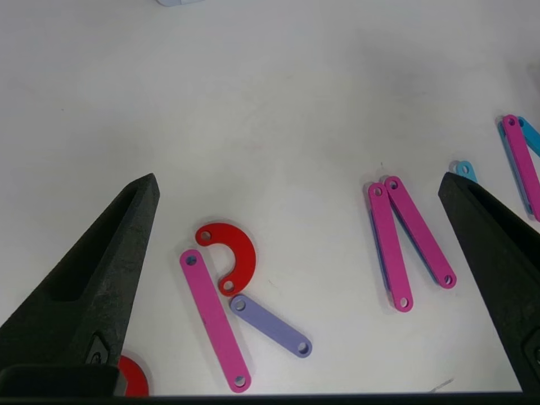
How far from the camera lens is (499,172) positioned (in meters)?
0.42

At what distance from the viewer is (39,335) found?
6.9 centimetres

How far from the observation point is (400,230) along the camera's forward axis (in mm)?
379

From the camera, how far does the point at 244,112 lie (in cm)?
37.0

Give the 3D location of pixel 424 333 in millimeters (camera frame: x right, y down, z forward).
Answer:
(156, 132, 364)

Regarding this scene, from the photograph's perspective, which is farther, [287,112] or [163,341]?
[287,112]

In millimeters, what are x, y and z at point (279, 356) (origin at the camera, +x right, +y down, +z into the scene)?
(9, 141, 333)

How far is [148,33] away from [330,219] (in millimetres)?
264

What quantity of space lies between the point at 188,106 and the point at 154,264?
0.512 ft

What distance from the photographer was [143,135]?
0.35 m

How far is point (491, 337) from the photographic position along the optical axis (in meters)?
0.38

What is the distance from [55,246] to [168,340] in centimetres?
12.7

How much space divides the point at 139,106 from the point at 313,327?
0.27 metres

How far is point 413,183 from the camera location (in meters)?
0.39

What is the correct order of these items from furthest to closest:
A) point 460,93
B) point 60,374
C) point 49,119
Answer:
point 460,93, point 49,119, point 60,374

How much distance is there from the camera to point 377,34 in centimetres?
42.0

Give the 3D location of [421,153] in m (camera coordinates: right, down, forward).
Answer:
(0.169, -0.054, 0.401)

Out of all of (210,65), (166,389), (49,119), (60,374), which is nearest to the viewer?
(60,374)

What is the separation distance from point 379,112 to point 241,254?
219 mm

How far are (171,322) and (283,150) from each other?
0.636 feet

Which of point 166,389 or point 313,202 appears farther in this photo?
point 313,202

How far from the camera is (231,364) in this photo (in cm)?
31.6

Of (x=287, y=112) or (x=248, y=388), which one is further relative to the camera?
(x=287, y=112)
